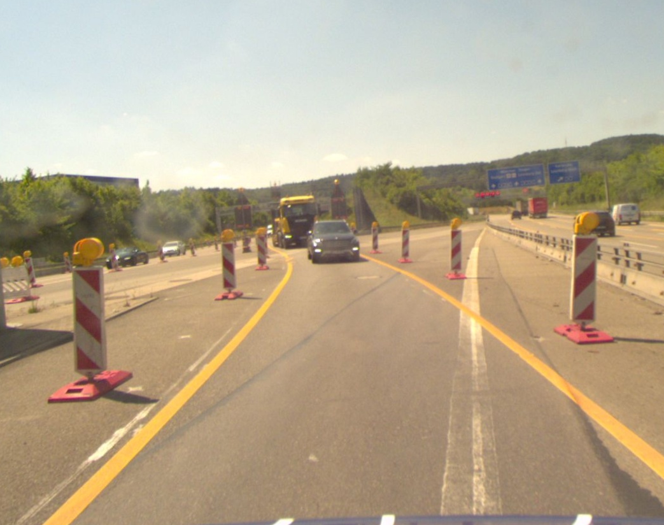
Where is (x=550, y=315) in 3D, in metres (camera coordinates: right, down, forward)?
(3.58, 0.84, 9.02)

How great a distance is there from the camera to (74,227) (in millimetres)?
80739

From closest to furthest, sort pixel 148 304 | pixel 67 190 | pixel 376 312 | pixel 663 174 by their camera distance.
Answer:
pixel 376 312
pixel 148 304
pixel 663 174
pixel 67 190

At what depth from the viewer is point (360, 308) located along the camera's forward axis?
11.4 meters

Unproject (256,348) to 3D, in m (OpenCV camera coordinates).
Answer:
(-0.97, 1.18, 8.43)

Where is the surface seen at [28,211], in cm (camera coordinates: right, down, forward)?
(-3457, -615, 7159)

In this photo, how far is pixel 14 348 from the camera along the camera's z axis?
9.51m

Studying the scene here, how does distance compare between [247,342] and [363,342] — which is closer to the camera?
[363,342]

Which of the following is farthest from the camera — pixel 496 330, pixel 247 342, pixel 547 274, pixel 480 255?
pixel 480 255

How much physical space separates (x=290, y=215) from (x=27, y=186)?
50.5 m

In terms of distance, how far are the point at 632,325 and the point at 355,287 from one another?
310 inches

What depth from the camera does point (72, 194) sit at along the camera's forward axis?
8206cm

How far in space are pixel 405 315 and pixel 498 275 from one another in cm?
586

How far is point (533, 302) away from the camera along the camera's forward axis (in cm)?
1033

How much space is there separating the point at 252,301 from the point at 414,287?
12.5 ft

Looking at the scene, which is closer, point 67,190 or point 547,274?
point 547,274

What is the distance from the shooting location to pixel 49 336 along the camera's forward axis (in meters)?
10.6

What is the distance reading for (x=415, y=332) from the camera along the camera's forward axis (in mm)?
8611

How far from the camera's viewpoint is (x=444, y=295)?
1209 centimetres

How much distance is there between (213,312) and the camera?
12.2 m

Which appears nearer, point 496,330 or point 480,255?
point 496,330

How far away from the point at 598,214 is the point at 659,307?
922 inches

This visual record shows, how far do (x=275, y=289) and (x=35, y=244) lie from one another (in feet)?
210
